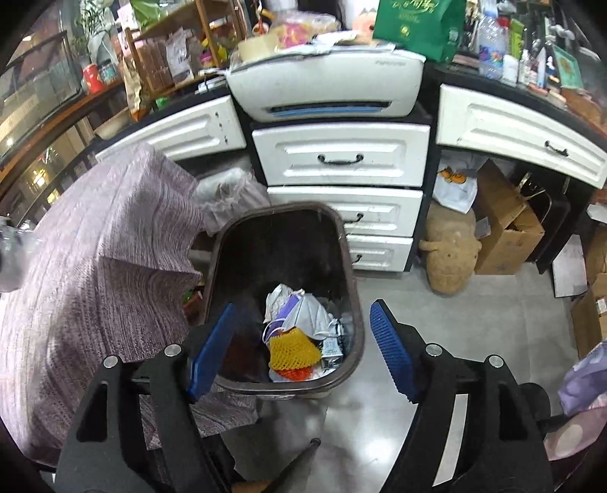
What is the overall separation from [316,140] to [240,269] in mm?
345

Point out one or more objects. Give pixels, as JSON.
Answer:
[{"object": "bin", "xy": [329, 253]}]

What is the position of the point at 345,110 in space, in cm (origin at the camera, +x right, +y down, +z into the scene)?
(8.8, -28.8, 43.4)

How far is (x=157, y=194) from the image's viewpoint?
0.257 meters

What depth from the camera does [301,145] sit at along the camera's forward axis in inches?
21.33

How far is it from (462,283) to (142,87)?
1.307 meters

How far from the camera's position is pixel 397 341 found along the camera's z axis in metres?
0.081

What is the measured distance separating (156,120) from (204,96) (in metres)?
0.204

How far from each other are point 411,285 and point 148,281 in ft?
2.807

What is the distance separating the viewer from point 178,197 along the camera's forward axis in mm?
294

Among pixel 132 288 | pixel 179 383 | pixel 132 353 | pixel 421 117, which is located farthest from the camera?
pixel 421 117

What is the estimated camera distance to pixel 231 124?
0.508 m

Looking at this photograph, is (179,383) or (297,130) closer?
(179,383)

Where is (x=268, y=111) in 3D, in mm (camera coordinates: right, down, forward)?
(-84, -311, 475)

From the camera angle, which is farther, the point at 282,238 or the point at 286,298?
the point at 286,298

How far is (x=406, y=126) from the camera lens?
0.436 metres

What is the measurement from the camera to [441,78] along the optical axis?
32.8cm

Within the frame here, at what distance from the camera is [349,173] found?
0.571 meters
